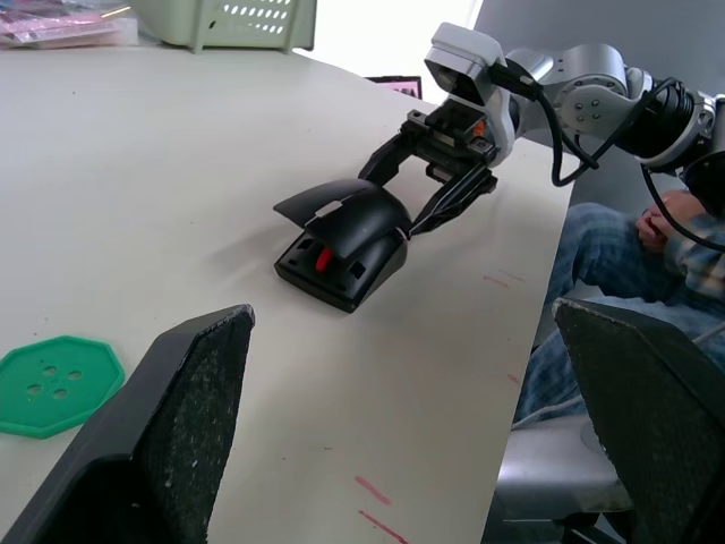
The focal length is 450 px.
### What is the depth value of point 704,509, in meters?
Its depth is about 0.061 meters.

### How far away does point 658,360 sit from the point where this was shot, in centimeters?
It's 6.9 centimeters away.

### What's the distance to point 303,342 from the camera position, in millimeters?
Somewhere near 232 millimeters.

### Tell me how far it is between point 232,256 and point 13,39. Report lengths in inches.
The distance is about 17.8 inches.

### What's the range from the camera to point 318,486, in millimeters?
Close to 170 millimeters.

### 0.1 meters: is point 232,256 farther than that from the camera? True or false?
True.

